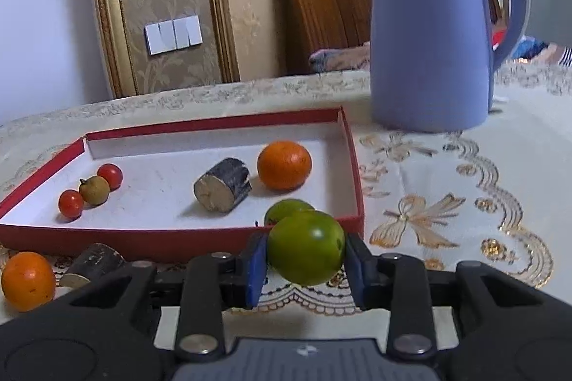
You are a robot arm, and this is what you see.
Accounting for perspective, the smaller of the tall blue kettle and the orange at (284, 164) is the orange.
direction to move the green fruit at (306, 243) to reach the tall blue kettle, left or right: right
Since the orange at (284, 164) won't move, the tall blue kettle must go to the left in the image to meet it.
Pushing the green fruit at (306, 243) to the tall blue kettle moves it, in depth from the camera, farther
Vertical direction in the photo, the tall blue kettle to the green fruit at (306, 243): down.
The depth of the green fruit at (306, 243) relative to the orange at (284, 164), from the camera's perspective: closer.
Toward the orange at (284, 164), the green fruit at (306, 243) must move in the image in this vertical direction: up.
